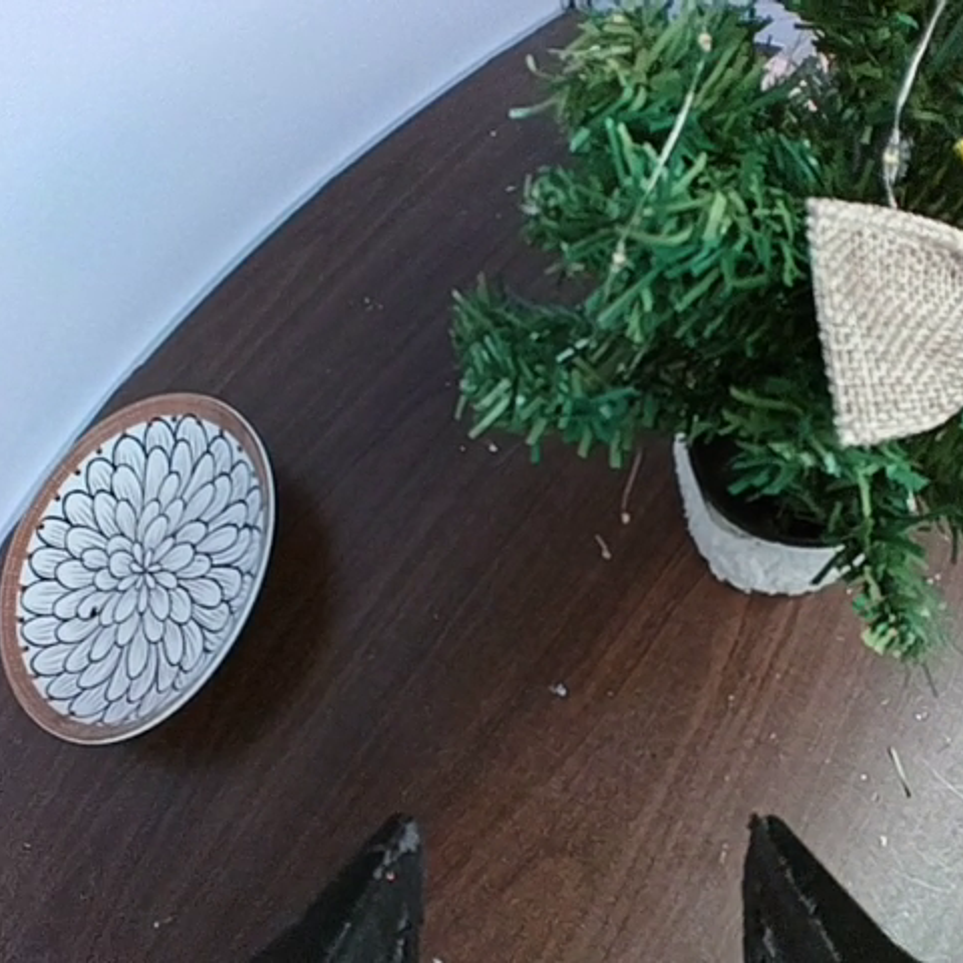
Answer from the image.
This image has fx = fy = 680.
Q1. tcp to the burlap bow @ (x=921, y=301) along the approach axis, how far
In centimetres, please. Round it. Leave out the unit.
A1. 4

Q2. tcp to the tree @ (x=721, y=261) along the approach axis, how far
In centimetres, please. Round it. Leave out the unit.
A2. 7

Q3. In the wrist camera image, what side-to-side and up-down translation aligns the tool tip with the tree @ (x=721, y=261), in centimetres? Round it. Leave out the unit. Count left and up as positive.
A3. -3, +8

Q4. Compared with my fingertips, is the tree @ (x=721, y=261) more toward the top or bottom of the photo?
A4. top

